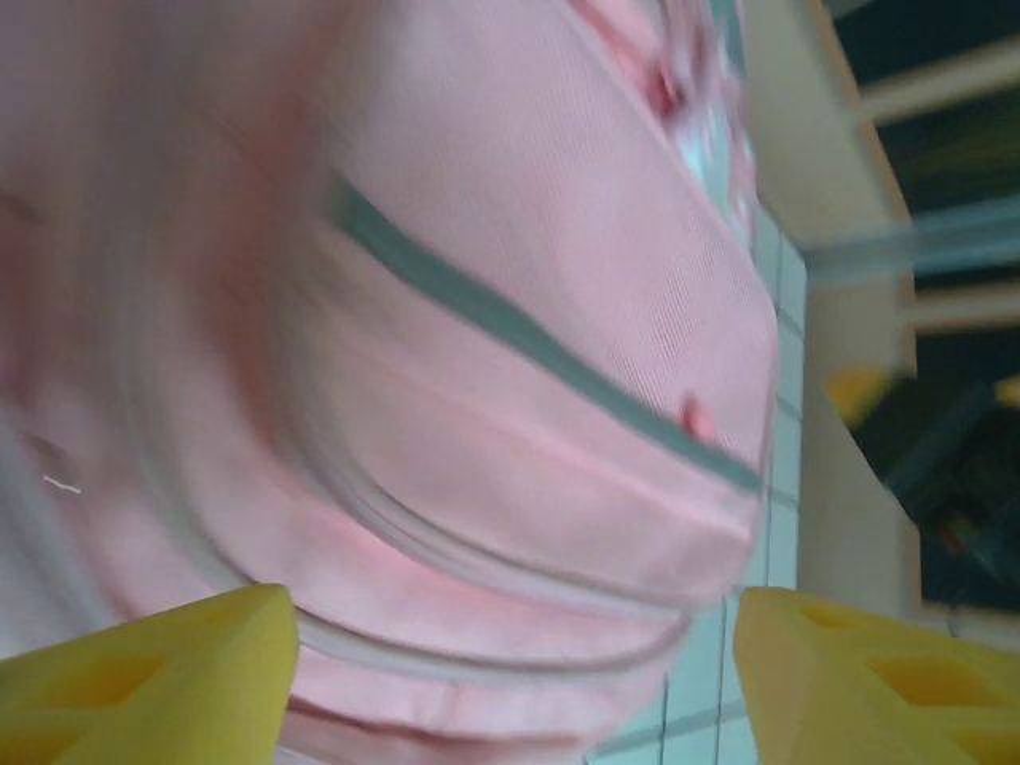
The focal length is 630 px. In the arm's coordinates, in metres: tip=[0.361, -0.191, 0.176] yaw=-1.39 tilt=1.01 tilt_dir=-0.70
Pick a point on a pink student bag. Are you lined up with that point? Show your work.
Pink student bag: at (405, 381)
Going straight down, the gripper lands at: (270, 564)
Gap right in the image ≈ 0.021 m
Gap up in the image ≈ 0.040 m
Image right, in the arm's axes = (cos(yaw), sin(yaw)) = (cos(-1.39), sin(-1.39)) = (0.180, -0.984)
Image up, in the arm's axes = (-sin(yaw), cos(yaw)) = (0.984, 0.180)
Move = gap right × image right + gap up × image up = 0.021 × (0.180, -0.984) + 0.040 × (0.984, 0.180) = (0.043, -0.013) m
Goal = tip + move = (0.361, -0.191) + (0.043, -0.013) = (0.404, -0.204) m
Length of the move = √(0.043² + (-0.013)²) = 0.045 m
Lined up (within 0.02 m)? 0.045 ≥ 0.02, so no
